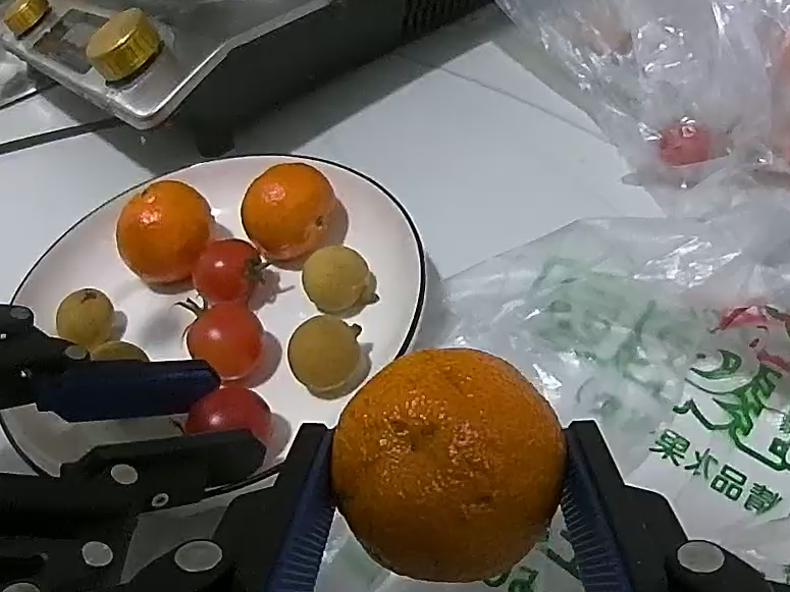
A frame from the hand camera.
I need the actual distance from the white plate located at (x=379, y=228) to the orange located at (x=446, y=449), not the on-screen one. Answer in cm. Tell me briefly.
It comes to 16.0 centimeters.

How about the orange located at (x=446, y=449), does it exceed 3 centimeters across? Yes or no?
Yes

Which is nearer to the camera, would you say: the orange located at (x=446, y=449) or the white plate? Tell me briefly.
Going with the orange.

